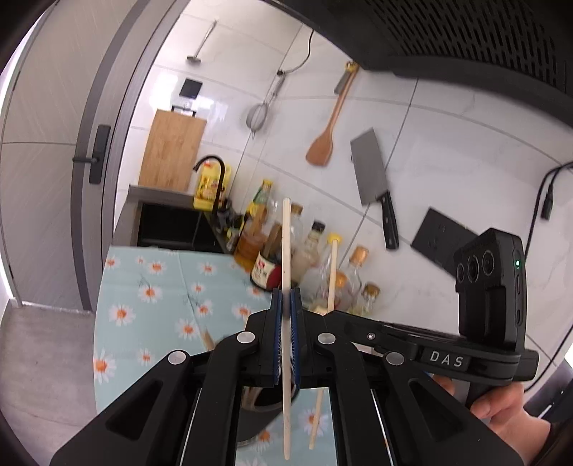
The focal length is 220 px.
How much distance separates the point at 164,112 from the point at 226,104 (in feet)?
0.978

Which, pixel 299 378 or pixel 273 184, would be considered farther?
pixel 273 184

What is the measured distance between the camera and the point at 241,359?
0.229ft

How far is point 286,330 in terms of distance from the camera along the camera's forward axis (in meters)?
0.123

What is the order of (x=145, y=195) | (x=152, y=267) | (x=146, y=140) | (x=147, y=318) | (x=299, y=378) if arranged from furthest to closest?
1. (x=145, y=195)
2. (x=146, y=140)
3. (x=152, y=267)
4. (x=147, y=318)
5. (x=299, y=378)

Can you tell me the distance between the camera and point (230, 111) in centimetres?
91.3

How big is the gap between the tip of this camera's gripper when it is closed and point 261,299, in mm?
479

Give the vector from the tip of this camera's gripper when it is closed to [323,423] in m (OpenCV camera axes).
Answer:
(0.066, 0.297, 0.164)

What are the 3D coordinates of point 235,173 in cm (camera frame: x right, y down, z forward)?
(-27.3, -34.4, 109.8)

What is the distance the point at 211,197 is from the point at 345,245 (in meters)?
0.733

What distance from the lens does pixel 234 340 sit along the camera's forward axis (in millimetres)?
77

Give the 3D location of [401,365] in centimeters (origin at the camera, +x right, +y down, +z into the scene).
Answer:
(4.0, 4.4, 6.0)

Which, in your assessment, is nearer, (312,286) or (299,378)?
(299,378)

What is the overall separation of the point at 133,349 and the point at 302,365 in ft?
1.260

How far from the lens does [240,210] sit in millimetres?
1001

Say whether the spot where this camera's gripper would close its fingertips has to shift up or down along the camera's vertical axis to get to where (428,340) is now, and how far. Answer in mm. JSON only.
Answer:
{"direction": "down", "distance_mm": 22}

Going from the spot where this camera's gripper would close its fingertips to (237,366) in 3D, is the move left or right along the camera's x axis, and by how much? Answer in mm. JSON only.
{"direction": "left", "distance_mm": 17}

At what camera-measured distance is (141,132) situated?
0.747 meters

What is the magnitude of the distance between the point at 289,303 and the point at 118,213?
1.127m

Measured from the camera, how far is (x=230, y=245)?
78.2 centimetres

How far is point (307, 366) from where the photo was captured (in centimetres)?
6.8

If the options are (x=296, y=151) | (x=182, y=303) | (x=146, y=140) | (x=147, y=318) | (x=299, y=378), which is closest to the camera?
(x=299, y=378)

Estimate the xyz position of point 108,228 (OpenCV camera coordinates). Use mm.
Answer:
(-919, -57, 860)

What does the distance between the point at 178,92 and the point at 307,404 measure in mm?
1168

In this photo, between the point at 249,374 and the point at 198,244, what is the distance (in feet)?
3.459

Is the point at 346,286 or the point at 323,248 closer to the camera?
the point at 346,286

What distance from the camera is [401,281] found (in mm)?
404
